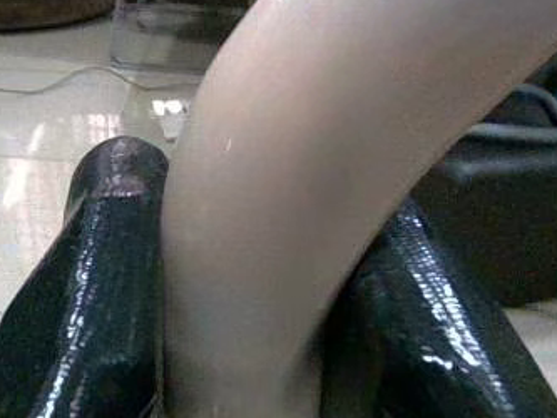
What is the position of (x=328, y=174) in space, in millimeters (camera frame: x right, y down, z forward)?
(4, -3, 62)

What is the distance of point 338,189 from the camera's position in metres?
0.063

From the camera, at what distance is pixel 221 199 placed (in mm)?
65

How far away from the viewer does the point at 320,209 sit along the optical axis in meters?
0.064

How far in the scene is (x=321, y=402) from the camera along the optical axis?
8.4cm

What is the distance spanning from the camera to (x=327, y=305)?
7.2 centimetres

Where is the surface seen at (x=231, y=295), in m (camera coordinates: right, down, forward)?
(-0.005, 0.008, 0.069)

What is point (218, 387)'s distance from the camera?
7.5cm

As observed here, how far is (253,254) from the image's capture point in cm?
6.6

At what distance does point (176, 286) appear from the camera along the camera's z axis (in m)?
0.072

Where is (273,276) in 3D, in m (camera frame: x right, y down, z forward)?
(-0.001, 0.006, 0.067)

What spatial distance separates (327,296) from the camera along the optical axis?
7.1cm
